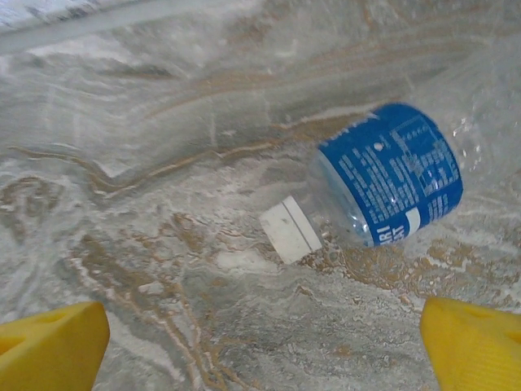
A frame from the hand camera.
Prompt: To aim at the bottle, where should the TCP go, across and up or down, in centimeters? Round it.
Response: 6 right; 3 up

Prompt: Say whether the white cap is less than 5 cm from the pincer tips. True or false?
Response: false

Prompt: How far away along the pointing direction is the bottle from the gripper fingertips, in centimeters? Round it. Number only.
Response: 6

